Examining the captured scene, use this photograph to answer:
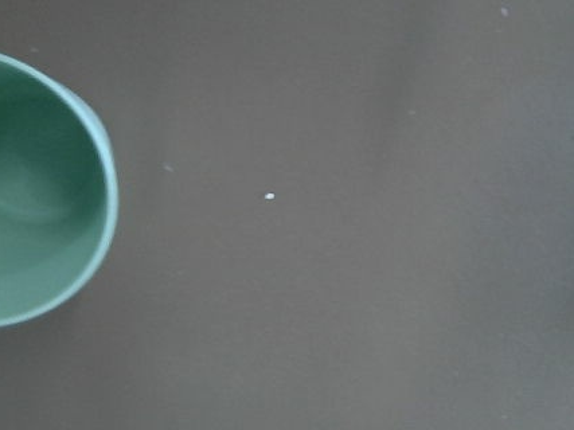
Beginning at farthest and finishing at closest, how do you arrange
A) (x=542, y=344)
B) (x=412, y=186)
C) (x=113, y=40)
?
(x=542, y=344) → (x=412, y=186) → (x=113, y=40)

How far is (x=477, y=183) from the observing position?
0.278m

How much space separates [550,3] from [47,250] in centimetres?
23.0

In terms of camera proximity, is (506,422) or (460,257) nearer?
(460,257)

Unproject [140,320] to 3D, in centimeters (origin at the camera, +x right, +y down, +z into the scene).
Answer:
(-6.3, 4.5, 26.7)

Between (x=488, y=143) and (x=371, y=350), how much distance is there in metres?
0.108

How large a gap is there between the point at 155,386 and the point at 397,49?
179mm

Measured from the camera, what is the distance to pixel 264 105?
0.255 metres

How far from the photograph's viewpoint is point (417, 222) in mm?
278

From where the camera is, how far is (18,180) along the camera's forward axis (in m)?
0.247

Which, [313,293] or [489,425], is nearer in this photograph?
[313,293]

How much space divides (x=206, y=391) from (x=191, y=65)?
0.143 meters

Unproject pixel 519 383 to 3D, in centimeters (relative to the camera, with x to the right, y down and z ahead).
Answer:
(11.5, 8.3, 30.5)

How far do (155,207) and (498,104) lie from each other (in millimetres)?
154

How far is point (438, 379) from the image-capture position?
297 mm

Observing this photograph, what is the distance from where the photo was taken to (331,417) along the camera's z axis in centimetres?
29.2

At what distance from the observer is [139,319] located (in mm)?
267

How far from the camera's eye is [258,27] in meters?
0.248

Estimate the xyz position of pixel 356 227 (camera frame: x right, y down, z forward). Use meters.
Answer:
(0.031, 0.006, 0.273)

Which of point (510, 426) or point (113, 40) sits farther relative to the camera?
point (510, 426)

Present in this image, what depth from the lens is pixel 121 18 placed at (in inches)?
9.44

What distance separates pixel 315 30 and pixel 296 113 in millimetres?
34

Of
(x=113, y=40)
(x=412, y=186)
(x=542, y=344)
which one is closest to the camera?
(x=113, y=40)
